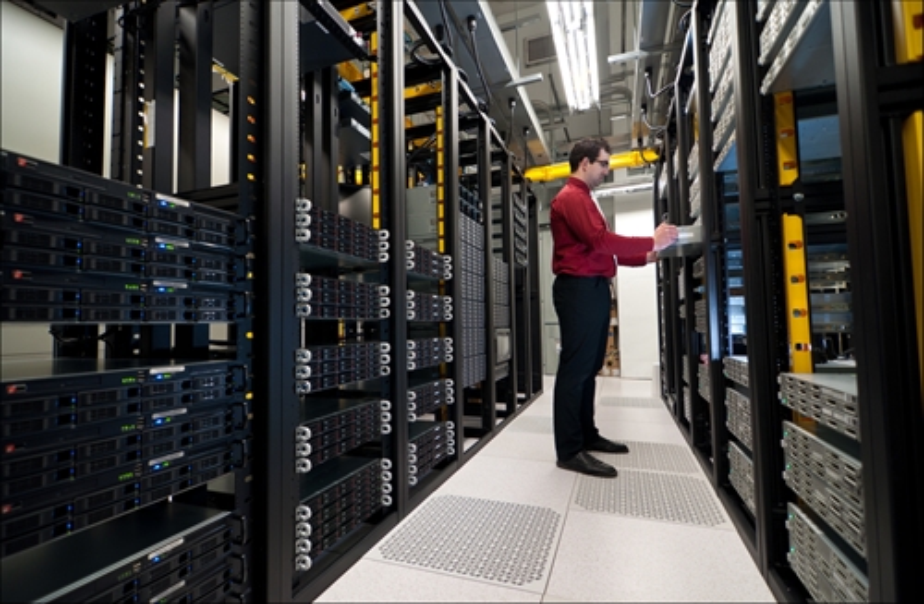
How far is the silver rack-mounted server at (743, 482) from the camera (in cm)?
142.3
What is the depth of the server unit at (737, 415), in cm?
144.5
